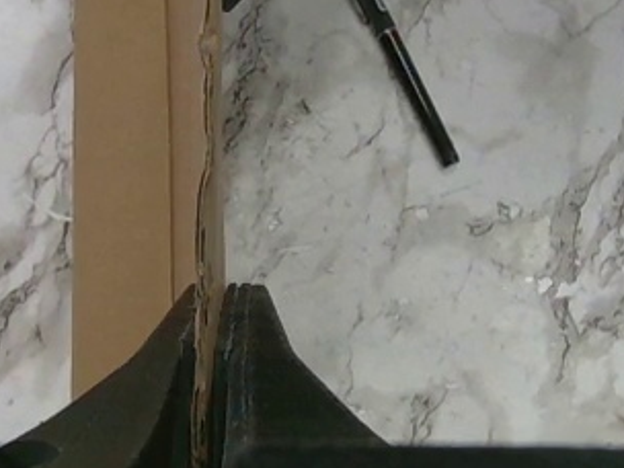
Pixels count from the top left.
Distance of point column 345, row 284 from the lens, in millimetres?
387 mm.

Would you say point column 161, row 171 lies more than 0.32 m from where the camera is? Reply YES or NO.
NO.

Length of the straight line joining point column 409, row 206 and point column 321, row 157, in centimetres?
4.9 cm.

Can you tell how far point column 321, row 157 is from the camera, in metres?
0.399 m.

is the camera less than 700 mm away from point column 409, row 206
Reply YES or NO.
YES.

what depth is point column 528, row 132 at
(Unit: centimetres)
41.2 cm.

